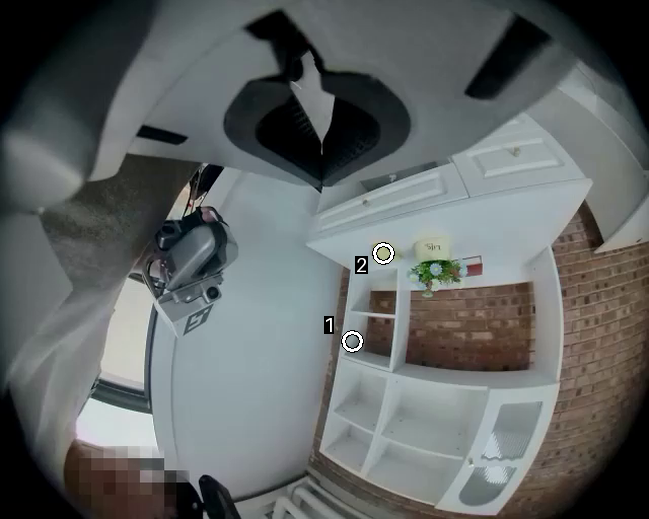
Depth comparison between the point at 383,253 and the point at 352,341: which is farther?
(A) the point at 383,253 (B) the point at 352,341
(B) the point at 352,341
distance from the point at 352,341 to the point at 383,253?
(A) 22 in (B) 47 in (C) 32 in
(A) 22 in
